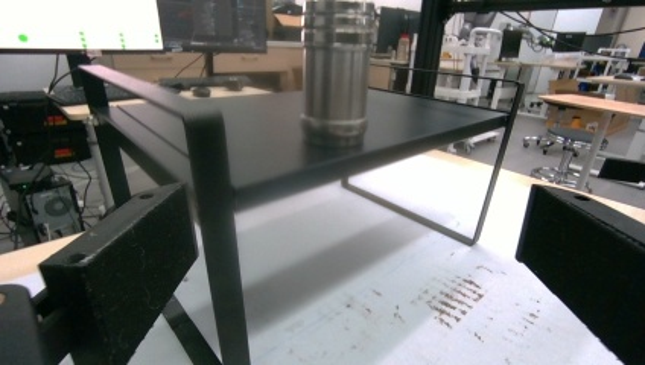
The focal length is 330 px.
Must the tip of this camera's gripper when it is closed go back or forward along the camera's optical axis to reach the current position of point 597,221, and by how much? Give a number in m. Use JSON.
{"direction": "back", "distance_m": 0.046}

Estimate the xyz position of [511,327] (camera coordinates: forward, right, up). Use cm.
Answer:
(26.8, 15.4, -11.8)

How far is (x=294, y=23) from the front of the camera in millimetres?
2741

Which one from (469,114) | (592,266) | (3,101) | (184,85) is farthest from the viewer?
(3,101)

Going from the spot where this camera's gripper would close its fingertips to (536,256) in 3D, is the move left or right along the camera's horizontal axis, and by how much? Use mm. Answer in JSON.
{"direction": "right", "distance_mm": 46}

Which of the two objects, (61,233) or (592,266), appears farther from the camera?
(61,233)

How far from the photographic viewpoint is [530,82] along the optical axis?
4.363 meters

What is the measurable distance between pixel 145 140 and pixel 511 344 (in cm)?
29.7

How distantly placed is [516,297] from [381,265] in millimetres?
125

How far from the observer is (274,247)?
35.7cm

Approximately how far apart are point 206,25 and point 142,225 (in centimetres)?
173.7

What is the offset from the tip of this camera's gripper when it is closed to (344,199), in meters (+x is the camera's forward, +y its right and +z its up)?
(0.356, 0.021, -0.017)

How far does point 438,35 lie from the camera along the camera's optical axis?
1.294m

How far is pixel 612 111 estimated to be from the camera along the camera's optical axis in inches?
45.31

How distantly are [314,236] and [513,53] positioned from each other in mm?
4533

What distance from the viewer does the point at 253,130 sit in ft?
0.746

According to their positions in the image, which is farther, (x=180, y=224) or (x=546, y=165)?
(x=546, y=165)

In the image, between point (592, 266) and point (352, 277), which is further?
point (352, 277)

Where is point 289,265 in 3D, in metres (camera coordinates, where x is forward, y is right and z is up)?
(0.329, -0.033, -0.082)

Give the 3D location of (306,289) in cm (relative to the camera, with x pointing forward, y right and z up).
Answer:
(29.8, -1.5, -9.6)

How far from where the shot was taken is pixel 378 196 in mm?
482

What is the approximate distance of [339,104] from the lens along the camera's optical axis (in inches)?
7.37

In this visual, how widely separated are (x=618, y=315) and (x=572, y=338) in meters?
0.263

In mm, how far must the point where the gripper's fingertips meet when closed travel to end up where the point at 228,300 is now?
81

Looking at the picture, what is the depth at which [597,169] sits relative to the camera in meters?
2.535

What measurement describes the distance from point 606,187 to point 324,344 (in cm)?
279.2

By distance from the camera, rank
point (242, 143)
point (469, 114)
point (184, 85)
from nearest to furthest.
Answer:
point (242, 143) → point (469, 114) → point (184, 85)
